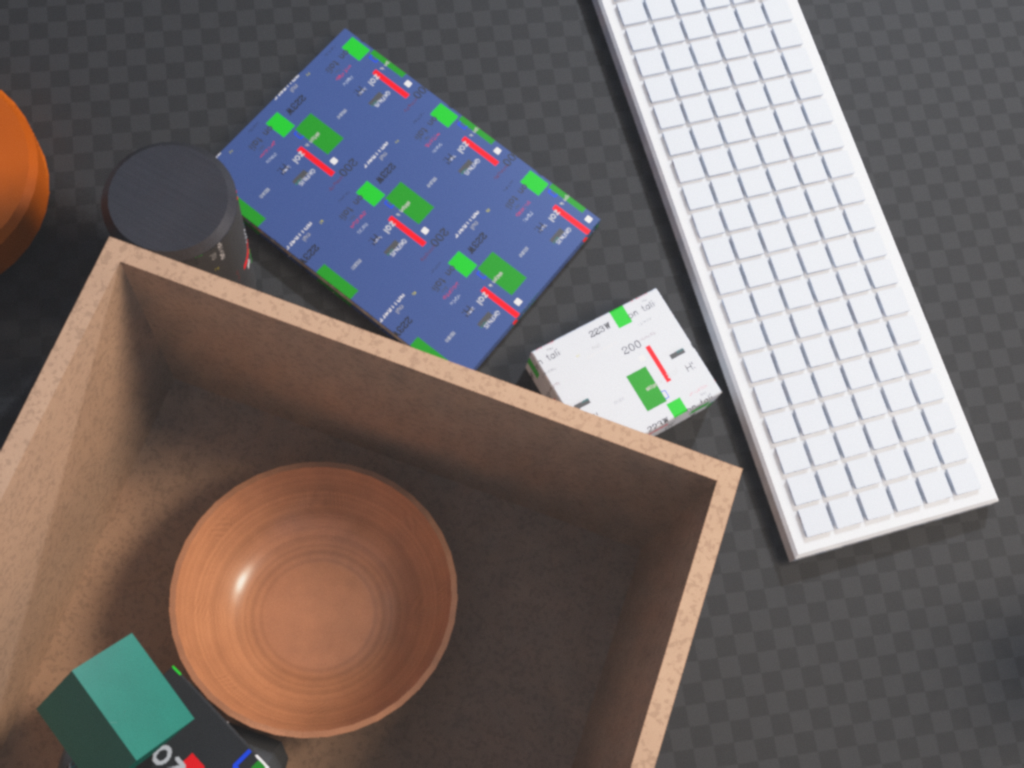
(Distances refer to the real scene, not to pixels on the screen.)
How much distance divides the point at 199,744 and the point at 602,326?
0.32 meters

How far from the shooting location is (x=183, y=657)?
0.63 m

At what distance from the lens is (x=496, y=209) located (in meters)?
0.77

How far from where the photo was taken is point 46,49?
77.8 cm

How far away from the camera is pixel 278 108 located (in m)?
0.77

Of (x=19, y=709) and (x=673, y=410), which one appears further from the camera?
(x=673, y=410)

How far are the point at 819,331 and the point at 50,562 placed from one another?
44.7 centimetres

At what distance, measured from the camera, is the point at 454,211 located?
0.76 metres

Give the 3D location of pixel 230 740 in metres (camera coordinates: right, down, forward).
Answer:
(-0.125, 0.159, 0.564)

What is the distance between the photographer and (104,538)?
0.69m

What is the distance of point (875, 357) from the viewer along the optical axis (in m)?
0.76

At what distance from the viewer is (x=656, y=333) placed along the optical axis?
2.404ft

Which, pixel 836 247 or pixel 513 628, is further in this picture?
pixel 836 247

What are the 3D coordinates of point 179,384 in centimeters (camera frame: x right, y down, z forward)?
(-18.8, 0.0, 71.9)

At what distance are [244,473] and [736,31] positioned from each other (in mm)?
419

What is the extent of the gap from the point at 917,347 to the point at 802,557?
0.488ft

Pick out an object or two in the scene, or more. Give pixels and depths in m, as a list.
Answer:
- block (114, 709): 0.523 m
- can (179, 209): 0.624 m

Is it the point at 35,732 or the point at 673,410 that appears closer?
the point at 35,732
